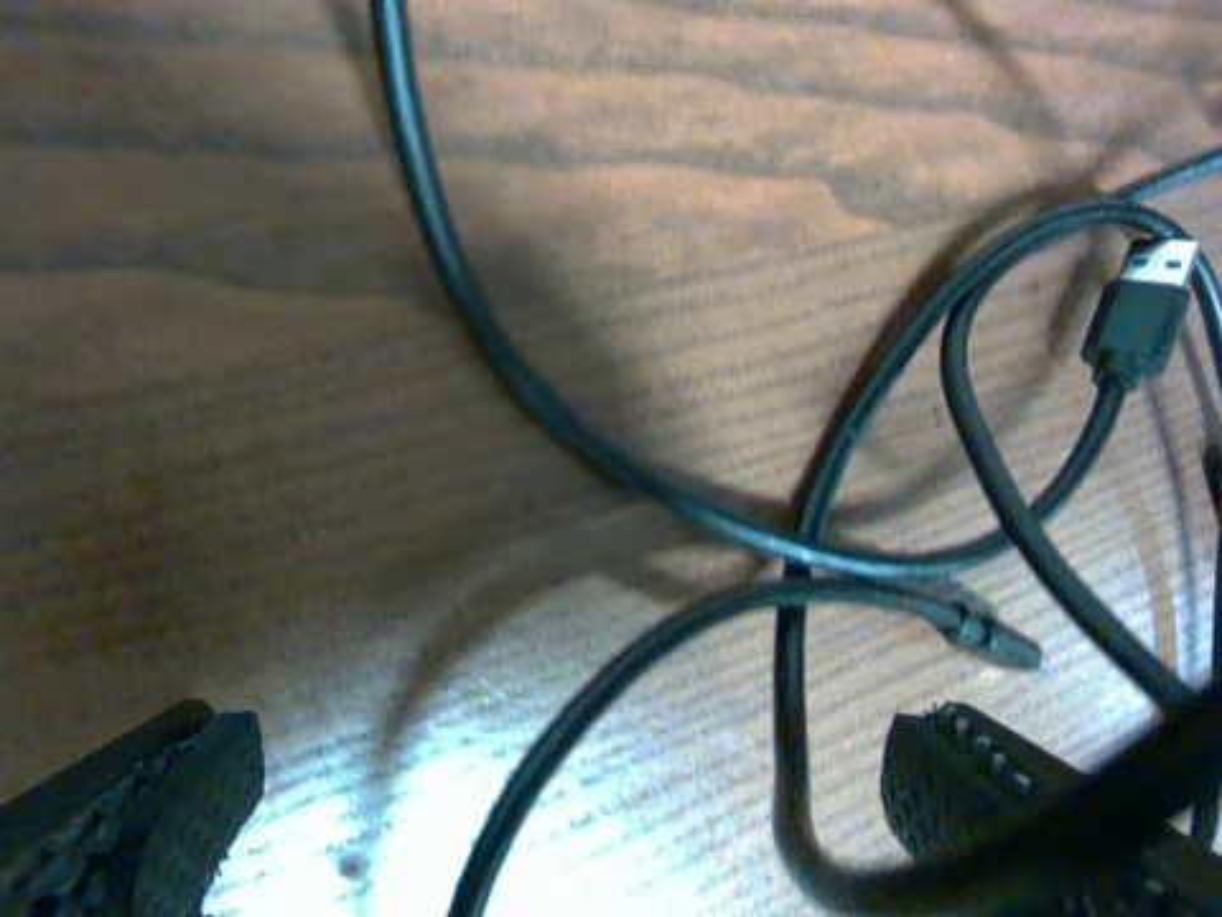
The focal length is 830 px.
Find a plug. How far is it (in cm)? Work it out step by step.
Location: (1134, 332)
Opposite edges: (1104, 297), (1181, 322)
Apparent size = sqrt((1181 - 1104)^2 + (322 - 297)^2) = 81 px
True size ≈ 1.6 cm
Distance = focal length * true size / apparent size = 830 * 1.6 / 81 = 16.4 cm
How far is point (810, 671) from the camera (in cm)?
14.8
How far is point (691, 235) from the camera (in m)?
0.137
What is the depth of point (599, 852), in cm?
13.0
